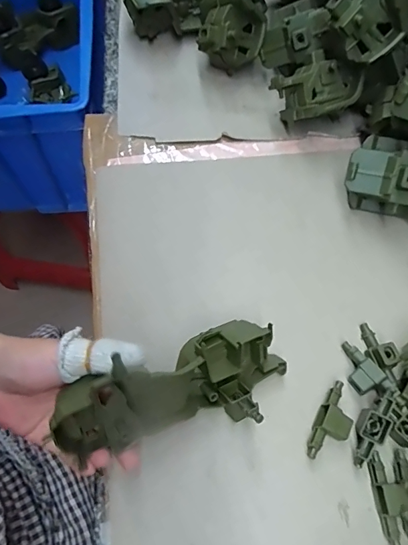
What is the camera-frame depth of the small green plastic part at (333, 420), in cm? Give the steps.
Edge pixels: (342, 381), (313, 459)
Physical size across the view: about 7.0 cm
Size in pixels = sqrt((342 - 313)^2 + (459 - 381)^2) = 83 px
Focal length: about 400 px
Depth = focal length * physical size / size in pixels = 400 * 7.0 / 83 = 33.7 cm
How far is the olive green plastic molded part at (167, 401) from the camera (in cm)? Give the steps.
Edge pixels: (50, 422), (286, 363)
Physical size across the view: about 19.3 cm
Size in pixels = sqrt((286 - 50)^2 + (422 - 363)^2) = 243 px
Depth = focal length * physical size / size in pixels = 400 * 19.3 / 243 = 31.8 cm
